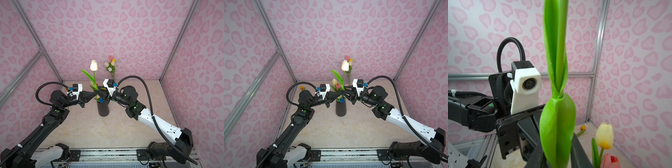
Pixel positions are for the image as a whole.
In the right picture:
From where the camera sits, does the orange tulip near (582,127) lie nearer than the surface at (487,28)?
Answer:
nope
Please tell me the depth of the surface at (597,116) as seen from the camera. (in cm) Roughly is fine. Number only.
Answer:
79
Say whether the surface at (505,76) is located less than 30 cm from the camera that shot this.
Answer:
yep
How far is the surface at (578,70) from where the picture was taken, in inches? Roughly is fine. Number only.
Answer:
29
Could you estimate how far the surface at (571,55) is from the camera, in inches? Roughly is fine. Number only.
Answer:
27
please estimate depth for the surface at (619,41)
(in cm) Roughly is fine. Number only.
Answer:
59
